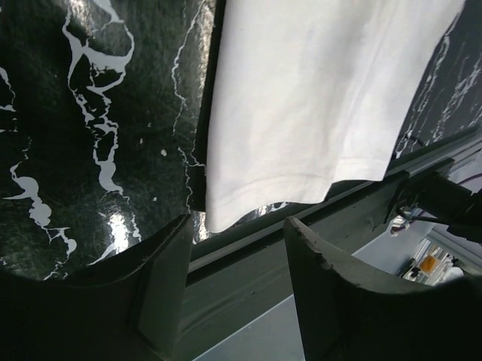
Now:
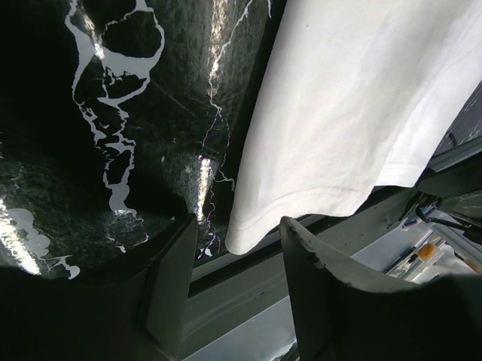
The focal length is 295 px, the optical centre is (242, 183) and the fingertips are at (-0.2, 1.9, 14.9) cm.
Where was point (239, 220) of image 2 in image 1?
[213, 199]
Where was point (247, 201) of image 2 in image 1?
[218, 182]
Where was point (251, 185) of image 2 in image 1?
[220, 167]
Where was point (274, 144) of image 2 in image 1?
[235, 130]
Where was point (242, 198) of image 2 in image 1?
[212, 179]
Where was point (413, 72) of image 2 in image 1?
[343, 66]
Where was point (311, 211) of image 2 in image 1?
[283, 199]
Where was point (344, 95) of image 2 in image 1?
[291, 90]
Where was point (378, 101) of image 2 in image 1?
[321, 94]
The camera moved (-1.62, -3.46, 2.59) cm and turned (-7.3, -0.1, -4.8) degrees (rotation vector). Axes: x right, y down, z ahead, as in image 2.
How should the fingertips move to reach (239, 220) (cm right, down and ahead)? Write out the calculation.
Match in image 1: (213, 199)
Lens distortion: small
Without the rotation = (213, 199) rotated by (7.3, 0.1, 4.8) degrees = (214, 159)
Disparity in y = 159 - 220 = -61 px
Pixels from centre = 159 - 183 = -24 px
Depth = (focal length × move down - pixels from centre × move ahead) / disparity = (295 × (-3.46) - (-24) × 2.59) / (-61) = (-1020.7 - (-62.16)) / (-61) = -958.54 / (-61) = 15.7 cm
Right of the camera = (x - centre x) × depth / focal length = (239 - 242) × 15.7 / 295 = -0.2 cm
Down from the camera = (y - centre y) × depth / focal length = (220 - 183) × 15.7 / 295 = 2.0 cm
From the fingertips = (right, down, depth) - fingertips = (-0.2, 2.0, 15.7) - (-0.2, 1.9, 14.9) = (0.0, 0.1, 0.8) cm
If I closed now, would that point be between the fingertips? yes
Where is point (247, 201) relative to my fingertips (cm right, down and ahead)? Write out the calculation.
Match in image 1: (218, 182)
Lens distortion: small
Without the rotation = (218, 182) rotated by (7.3, 0.1, 4.8) degrees = (220, 142)
Disparity in y = 142 - 201 = -59 px
Pixels from centre = 142 - 183 = -41 px
Depth = (focal length × move down - pixels from centre × move ahead) / disparity = (295 × (-3.46) - (-41) × 2.59) / (-59) = (-1020.7 - (-106.19)) / (-59) = -914.51 / (-59) = 15.5 cm
Right of the camera = (x - centre x) × depth / focal length = (247 - 242) × 15.5 / 295 = 0.3 cm
Down from the camera = (y - centre y) × depth / focal length = (201 - 183) × 15.5 / 295 = 0.9 cm
From the fingertips = (right, down, depth) - fingertips = (0.3, 0.9, 15.5) - (-0.2, 1.9, 14.9) = (0.5, -1.0, 0.6) cm
If I closed now, would that point be between the fingertips? maybe
